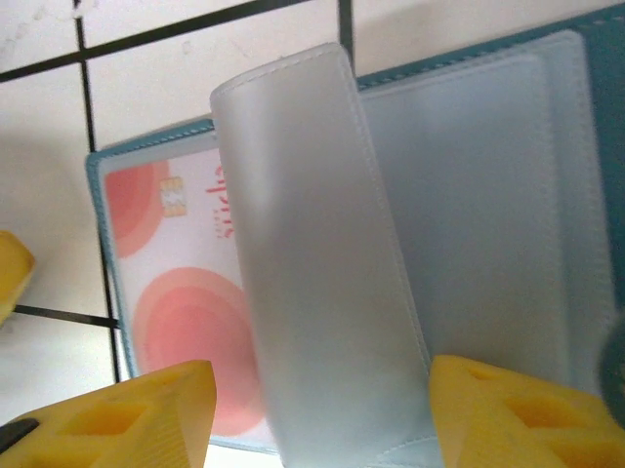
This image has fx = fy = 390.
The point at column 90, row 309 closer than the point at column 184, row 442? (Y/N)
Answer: N.
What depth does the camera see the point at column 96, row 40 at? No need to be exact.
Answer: Roughly 134 mm.
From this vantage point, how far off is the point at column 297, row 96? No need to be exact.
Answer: Roughly 85 mm.
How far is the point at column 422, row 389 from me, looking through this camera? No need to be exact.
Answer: Roughly 93 mm.
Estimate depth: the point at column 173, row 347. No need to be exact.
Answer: Roughly 121 mm.
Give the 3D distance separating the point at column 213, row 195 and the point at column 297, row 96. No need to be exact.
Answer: Roughly 38 mm.
